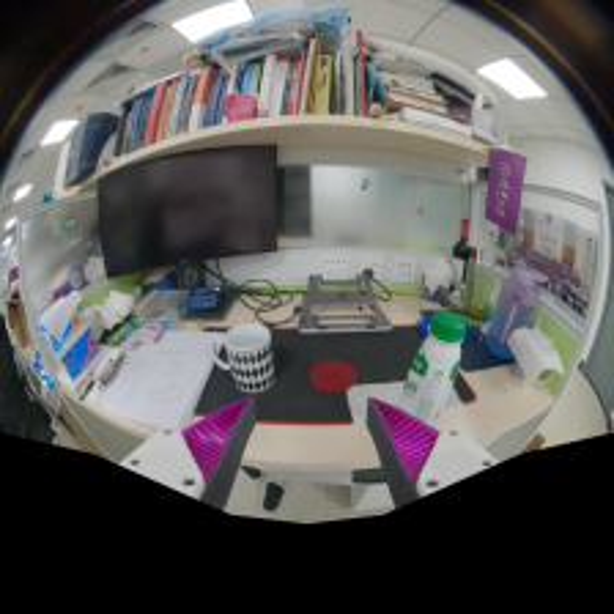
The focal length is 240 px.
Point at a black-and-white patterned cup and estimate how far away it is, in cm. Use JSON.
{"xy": [245, 357], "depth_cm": 35.7}
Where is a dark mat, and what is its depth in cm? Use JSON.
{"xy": [297, 396], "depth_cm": 38.8}
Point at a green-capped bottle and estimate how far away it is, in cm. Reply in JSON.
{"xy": [437, 365], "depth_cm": 21.5}
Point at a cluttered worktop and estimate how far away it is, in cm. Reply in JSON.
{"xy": [330, 418], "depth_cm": 34.4}
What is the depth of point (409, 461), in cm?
7.7
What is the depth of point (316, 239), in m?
0.745
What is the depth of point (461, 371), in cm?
41.1
